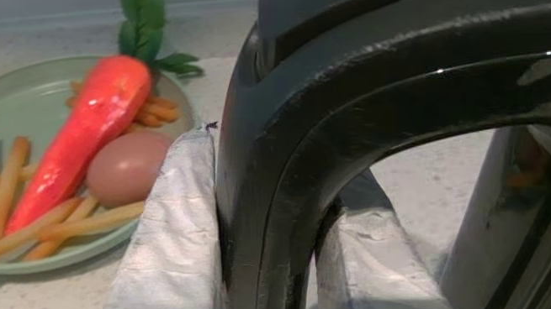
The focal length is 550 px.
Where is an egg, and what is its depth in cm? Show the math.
Position in the image: (125, 169)
Endpoints: (106, 206), (143, 127)
Size in pixels = sqrt((143 - 106)**2 + (206 - 127)**2) = 87 px
Real size ~ 5.3 cm
Distance from the camera = focal length * real size / size in pixels = 550 * 5.3 / 87 = 33.5 cm
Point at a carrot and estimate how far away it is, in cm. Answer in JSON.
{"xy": [84, 132], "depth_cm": 34.4}
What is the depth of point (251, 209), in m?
0.097
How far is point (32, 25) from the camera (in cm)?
44.5
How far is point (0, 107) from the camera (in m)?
0.412
